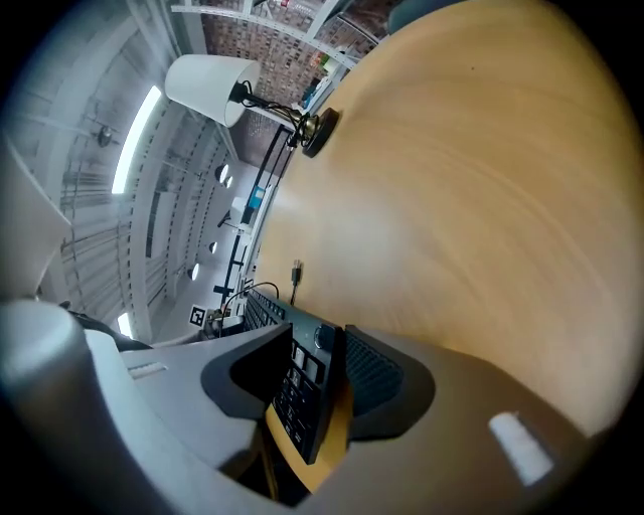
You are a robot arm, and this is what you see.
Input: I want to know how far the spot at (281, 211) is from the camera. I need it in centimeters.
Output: 50.9
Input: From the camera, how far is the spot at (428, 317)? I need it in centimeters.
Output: 6.9
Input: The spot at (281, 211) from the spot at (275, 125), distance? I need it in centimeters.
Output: 336.3
